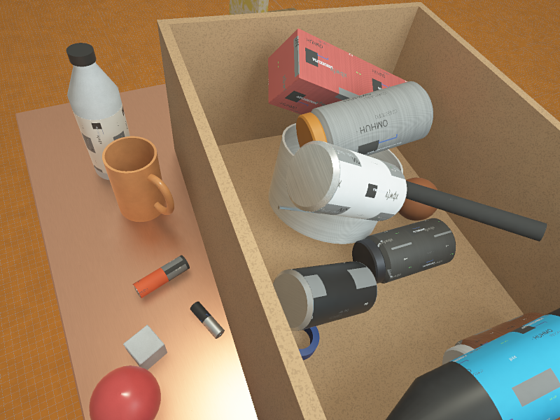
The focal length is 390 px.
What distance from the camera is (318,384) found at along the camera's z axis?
447 mm

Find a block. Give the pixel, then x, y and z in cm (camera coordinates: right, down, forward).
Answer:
(145, 348), at (-14.6, 15.1, 42.2)

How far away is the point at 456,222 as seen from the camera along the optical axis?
2.021 feet

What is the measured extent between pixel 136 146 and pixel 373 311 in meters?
0.39

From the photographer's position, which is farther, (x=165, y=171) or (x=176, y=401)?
(x=165, y=171)

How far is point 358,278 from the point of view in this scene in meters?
0.46

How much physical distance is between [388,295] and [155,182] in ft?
1.13

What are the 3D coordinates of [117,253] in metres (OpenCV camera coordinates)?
(-0.219, 0.058, 0.522)

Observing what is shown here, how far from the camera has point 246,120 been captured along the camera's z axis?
642 millimetres

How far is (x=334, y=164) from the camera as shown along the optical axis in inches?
13.11

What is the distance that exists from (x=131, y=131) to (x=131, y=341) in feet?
1.25

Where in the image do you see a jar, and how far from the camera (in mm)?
(370, 120), 425 mm

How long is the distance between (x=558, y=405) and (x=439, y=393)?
0.326 ft

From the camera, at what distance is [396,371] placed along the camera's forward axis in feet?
1.53

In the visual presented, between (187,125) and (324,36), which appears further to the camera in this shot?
(324,36)

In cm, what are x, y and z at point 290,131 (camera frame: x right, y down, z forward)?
(1.6, -11.2, 55.3)

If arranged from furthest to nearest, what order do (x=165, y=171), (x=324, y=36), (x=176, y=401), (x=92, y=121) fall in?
(x=165, y=171), (x=324, y=36), (x=92, y=121), (x=176, y=401)

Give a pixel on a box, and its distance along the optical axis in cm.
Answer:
(319, 74), 47.6 cm

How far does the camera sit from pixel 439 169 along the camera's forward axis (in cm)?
62.5

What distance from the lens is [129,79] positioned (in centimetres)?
213.5
